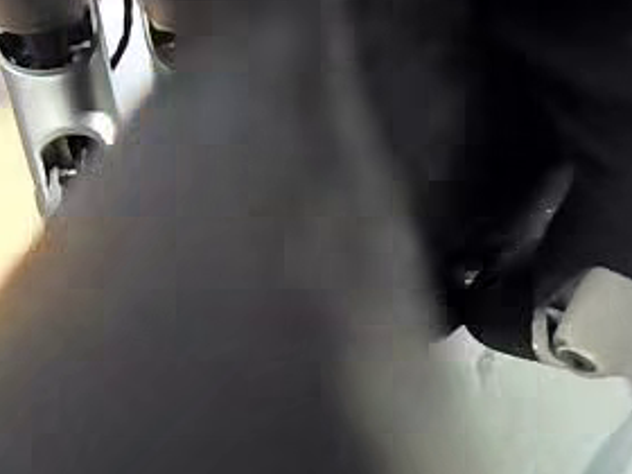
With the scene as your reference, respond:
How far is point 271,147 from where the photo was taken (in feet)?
0.318

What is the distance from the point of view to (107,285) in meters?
0.094

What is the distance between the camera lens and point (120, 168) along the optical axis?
101mm

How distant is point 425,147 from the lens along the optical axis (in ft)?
0.320

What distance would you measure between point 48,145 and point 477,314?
78mm

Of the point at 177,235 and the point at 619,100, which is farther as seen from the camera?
the point at 177,235

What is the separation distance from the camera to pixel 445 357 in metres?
0.117

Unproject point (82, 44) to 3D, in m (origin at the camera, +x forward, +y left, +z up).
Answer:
(0.112, 0.036, 0.029)

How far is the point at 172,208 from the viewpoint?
0.096 m

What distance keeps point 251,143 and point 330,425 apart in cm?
4.0

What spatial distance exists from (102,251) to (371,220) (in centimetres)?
3.8

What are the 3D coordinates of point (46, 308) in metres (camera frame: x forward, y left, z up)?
(0.096, 0.038, -0.010)

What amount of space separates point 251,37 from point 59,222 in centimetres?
3.9

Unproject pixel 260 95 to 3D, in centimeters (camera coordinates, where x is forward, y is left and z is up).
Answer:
(9.5, 0.7, 1.8)

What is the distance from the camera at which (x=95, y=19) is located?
11.0 centimetres

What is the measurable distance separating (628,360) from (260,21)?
0.221ft

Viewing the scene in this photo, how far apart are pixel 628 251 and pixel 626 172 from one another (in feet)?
0.045

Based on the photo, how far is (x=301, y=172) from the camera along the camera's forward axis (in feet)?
0.324

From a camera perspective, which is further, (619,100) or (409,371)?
(409,371)

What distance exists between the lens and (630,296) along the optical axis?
0.292ft
